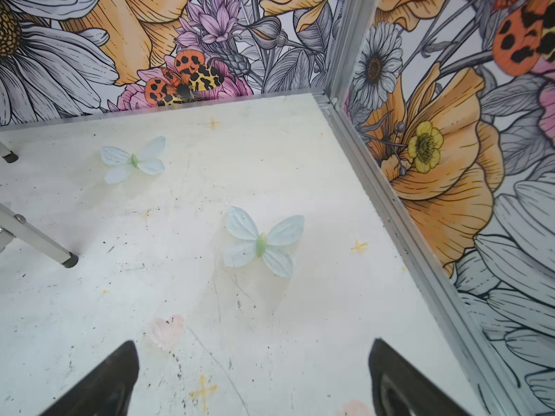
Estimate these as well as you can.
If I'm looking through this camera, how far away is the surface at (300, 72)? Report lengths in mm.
The camera is 496 mm from the surface at (300, 72).
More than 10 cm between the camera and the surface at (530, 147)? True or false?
True.
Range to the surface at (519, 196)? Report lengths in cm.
26.2 cm or so.
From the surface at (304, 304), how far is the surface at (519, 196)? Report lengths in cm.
I'd say 23.8 cm.
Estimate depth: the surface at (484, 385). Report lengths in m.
Roughly 0.250 m from the viewpoint.
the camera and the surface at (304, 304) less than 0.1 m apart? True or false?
False.
